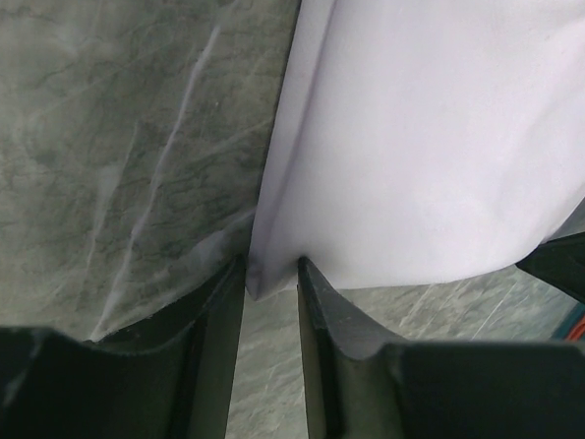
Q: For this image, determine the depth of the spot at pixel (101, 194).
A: Approximately 0.113 m
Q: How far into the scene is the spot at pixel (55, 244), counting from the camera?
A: Approximately 0.113 m
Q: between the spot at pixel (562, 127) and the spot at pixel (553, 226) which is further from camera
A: The spot at pixel (553, 226)
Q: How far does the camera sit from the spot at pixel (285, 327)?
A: Approximately 0.185 m
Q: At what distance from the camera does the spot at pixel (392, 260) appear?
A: Approximately 0.175 m
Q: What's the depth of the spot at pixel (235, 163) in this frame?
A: Approximately 0.130 m
